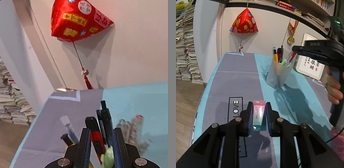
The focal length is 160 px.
Is the red ornament at pixel (77, 20) less than 20 cm out from the lens?
no

Which one's nearer, the spot at pixel (4, 84) or the green pen at pixel (107, 158)?
the green pen at pixel (107, 158)

Which of the spot at pixel (72, 34) or the spot at pixel (59, 69) is the shorter distance from the camera?
the spot at pixel (72, 34)

How much distance lies between the spot at pixel (72, 34) and the green pen at pixel (107, 158), point to point? Roughly is fine.
~35 cm

Compute the norm of the vector from the red ornament at pixel (77, 20) to the spot at pixel (29, 111). Roughly is fine.
~82 cm

please estimate depth for the spot at pixel (87, 111)
Roughly is fine.
~35 cm

How much distance separates the camera from the spot at pixel (47, 37)? Roughly is fine.
~60 cm

Estimate the distance that separates the spot at pixel (18, 111) and the spot at pixel (87, 111). Roughly is fine.
~94 cm

